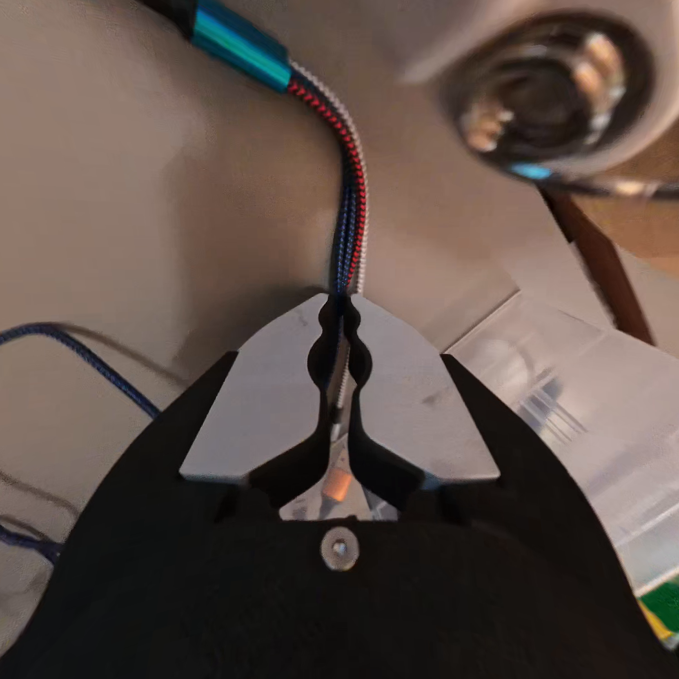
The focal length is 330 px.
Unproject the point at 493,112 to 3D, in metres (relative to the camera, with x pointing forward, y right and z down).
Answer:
(0.064, 0.031, -0.046)

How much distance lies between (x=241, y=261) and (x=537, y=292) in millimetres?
165

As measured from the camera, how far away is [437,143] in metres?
0.123

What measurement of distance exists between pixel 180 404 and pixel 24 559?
0.659ft

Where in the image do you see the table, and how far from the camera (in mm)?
(117, 202), 105 mm

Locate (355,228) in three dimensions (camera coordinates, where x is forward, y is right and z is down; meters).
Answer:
(0.128, 0.006, -0.044)

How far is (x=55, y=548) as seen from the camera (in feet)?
0.603

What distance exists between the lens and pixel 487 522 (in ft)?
0.194

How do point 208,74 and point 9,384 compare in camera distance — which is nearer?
point 208,74

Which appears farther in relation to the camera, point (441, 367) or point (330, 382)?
point (330, 382)

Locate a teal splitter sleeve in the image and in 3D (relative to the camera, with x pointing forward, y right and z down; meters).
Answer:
(240,47), at (0.081, -0.026, -0.076)

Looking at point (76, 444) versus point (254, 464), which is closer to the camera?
point (254, 464)

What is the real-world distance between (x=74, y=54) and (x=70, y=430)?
5.64 inches

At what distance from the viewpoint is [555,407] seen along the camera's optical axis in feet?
0.444

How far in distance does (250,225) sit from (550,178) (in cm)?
9.6

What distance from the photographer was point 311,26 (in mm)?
93

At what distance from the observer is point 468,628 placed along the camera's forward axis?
45 mm

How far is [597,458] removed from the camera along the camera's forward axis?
116 millimetres

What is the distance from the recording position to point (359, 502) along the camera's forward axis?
0.674 ft

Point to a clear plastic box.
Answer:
(563,415)
